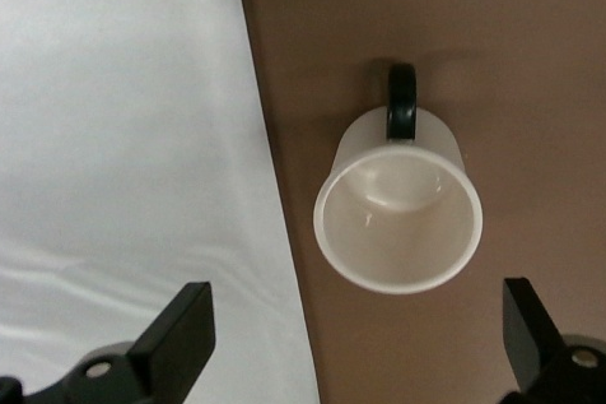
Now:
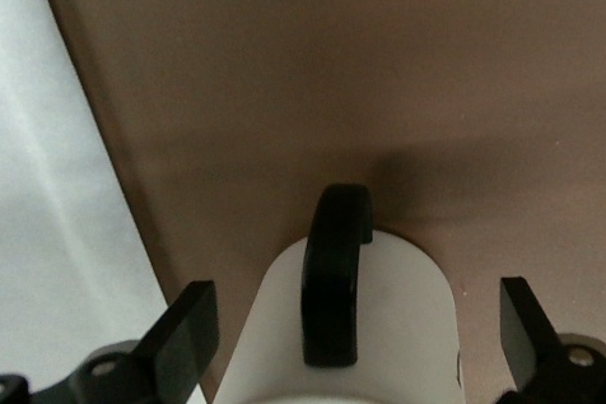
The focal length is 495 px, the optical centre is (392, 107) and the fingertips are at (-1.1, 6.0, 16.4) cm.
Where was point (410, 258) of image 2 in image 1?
[438, 124]
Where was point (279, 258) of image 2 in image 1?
[353, 123]
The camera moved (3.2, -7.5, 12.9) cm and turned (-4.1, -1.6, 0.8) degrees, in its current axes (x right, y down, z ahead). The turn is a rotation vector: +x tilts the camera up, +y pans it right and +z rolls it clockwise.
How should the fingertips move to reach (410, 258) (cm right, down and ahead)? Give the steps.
Same point in image 1: (438, 124)
Lens distortion: small
Corrected for the turn = (438, 124) rotated by (4.1, 1.6, -0.8) degrees = (452, 88)
Shift in y = 88 - 258 = -170 px
Pixels from centre = 88 - 107 = -19 px
Depth = (focal length * move down - pixels from centre * move ahead) / shift = (495 * (-7.5) - (-19) * 12.9) / (-170) = (-3712.5 - (-245.1)) / (-170) = -3467.4 / (-170) = 20.4 cm
Right of the camera = (x - centre x) * depth / focal length = (410 - 392) * 20.4 / 495 = 0.7 cm
Down from the camera = (y - centre y) * depth / focal length = (258 - 107) * 20.4 / 495 = 6.2 cm
Offset = (right, down, depth) - fingertips = (0.7, 6.2, 20.4) - (-1.1, 6.0, 16.4) = (1.8, 0.2, 4.0) cm
Between the fingers? no
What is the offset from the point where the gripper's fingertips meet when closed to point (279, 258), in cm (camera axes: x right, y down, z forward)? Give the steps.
Same point in image 1: (353, 123)
Lens distortion: small
Corrected for the turn = (353, 123) rotated by (4.1, 1.6, -0.8) degrees = (367, 88)
Shift in y = 88 - 258 = -170 px
Pixels from centre = 88 - 107 = -19 px
Depth = (focal length * move down - pixels from centre * move ahead) / shift = (495 * (-7.5) - (-19) * 12.9) / (-170) = (-3712.5 - (-245.1)) / (-170) = -3467.4 / (-170) = 20.4 cm
Right of the camera = (x - centre x) * depth / focal length = (279 - 392) * 20.4 / 495 = -4.7 cm
Down from the camera = (y - centre y) * depth / focal length = (258 - 107) * 20.4 / 495 = 6.2 cm
Offset = (right, down, depth) - fingertips = (-4.7, 6.2, 20.4) - (-1.1, 6.0, 16.4) = (-3.6, 0.2, 4.0) cm
Between the fingers? no
